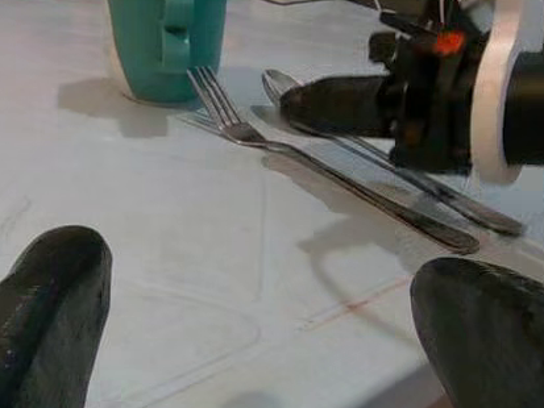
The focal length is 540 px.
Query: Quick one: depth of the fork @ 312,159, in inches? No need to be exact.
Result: 12 inches
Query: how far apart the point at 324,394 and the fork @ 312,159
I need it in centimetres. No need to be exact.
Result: 17 centimetres
